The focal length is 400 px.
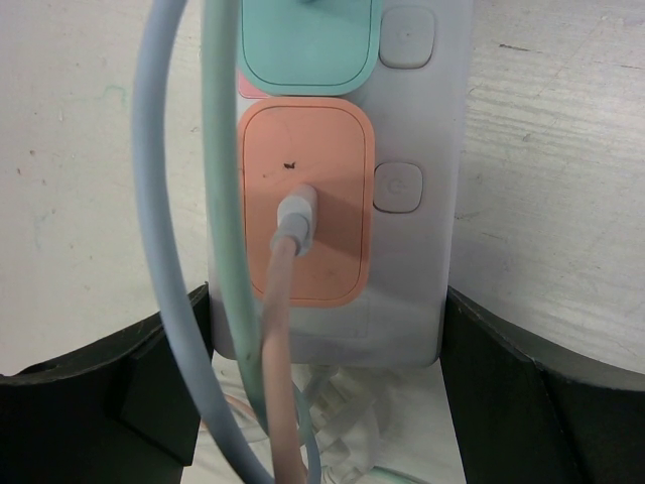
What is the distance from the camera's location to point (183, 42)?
0.546 feet

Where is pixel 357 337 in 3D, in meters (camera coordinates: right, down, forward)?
(0.009, 0.029, 0.130)

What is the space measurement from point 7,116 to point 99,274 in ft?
0.316

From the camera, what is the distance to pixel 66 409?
2.45 inches

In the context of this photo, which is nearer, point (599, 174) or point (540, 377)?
point (540, 377)

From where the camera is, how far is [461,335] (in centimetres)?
11.7

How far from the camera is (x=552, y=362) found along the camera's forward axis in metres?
0.078

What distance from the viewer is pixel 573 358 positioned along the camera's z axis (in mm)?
81

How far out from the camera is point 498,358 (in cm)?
9.1

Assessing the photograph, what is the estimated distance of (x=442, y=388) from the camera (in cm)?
16.0

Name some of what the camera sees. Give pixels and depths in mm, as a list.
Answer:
- socket (408, 282): 126 mm
- teal plug (307, 45): 105 mm
- salmon plug (323, 182): 113 mm

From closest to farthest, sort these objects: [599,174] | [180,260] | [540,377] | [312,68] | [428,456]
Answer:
[540,377]
[312,68]
[599,174]
[428,456]
[180,260]

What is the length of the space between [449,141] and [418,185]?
1.5cm

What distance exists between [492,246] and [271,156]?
8.6cm

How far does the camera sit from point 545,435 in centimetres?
7.1

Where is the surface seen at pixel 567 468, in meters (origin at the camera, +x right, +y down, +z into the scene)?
(0.041, 0.038, 0.068)

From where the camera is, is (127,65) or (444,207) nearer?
(444,207)
